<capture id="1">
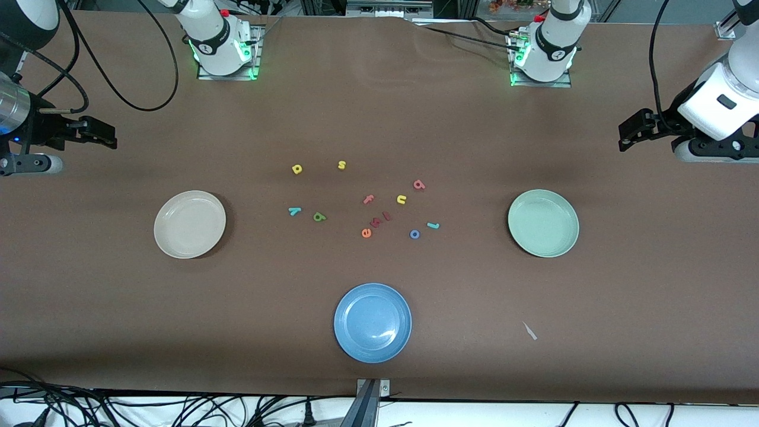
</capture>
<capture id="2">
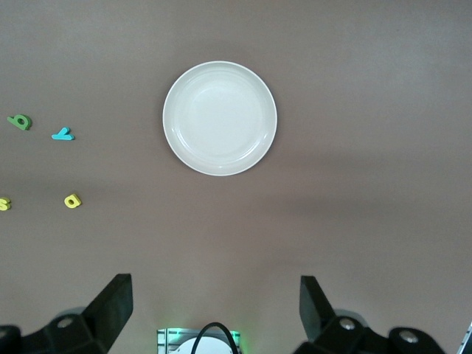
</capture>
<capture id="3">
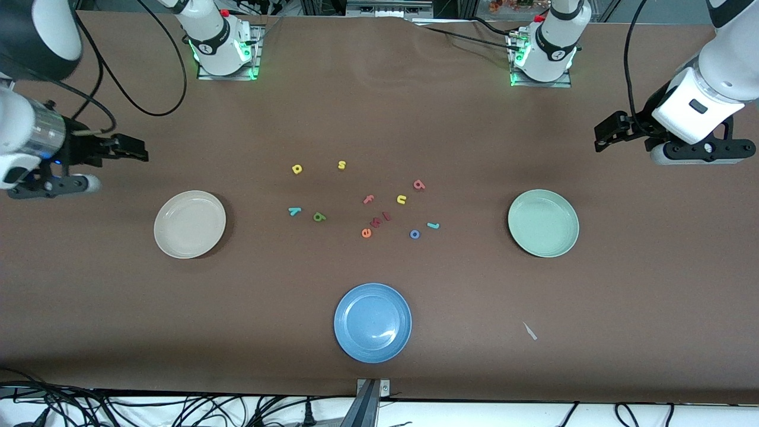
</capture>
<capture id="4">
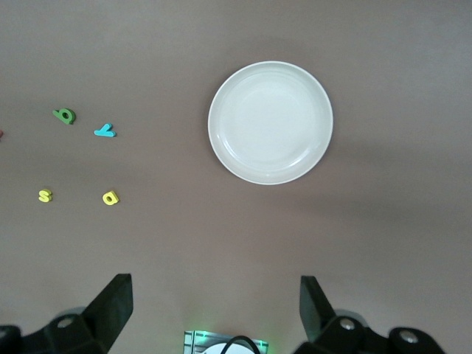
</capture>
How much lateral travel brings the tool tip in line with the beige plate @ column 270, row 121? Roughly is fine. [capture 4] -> Right 7cm.
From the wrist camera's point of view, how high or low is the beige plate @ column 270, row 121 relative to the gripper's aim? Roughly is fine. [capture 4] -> Up 12cm.
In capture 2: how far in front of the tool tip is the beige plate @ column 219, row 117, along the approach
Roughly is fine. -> 37cm.
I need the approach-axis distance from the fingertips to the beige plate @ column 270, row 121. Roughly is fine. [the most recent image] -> 32cm.
